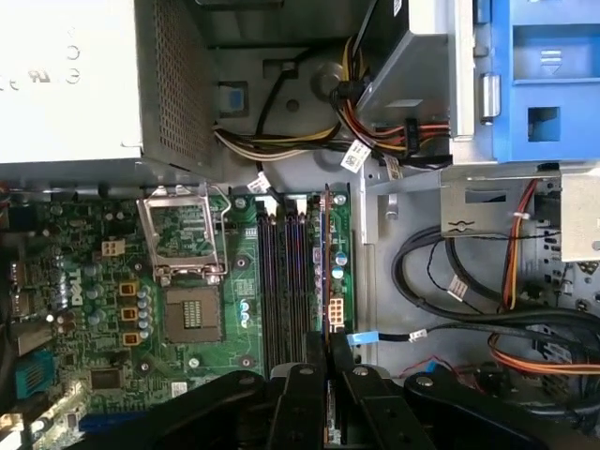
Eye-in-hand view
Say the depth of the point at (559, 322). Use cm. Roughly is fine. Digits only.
24

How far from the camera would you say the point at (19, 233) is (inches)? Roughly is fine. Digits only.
10

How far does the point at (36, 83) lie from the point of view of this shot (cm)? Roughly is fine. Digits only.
12

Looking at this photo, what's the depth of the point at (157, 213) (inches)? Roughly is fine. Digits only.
10

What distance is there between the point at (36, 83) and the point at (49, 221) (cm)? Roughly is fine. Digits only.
17

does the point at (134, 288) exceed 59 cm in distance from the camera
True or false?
false

